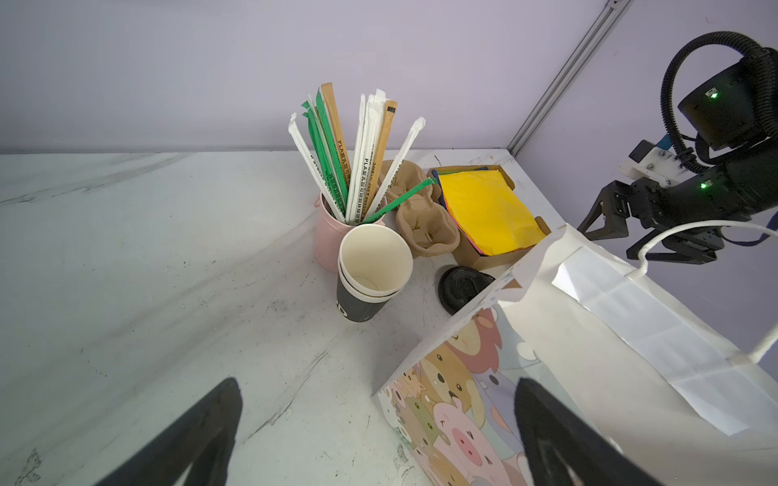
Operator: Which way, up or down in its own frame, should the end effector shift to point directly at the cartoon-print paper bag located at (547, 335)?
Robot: Down.
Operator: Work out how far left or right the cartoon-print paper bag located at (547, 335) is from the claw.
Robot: 15.5 centimeters to the right.
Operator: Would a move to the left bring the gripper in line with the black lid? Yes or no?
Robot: No.
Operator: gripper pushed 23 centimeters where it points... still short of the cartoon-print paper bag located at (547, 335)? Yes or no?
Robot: No.
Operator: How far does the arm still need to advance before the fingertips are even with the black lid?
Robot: Approx. 31.5 centimeters.
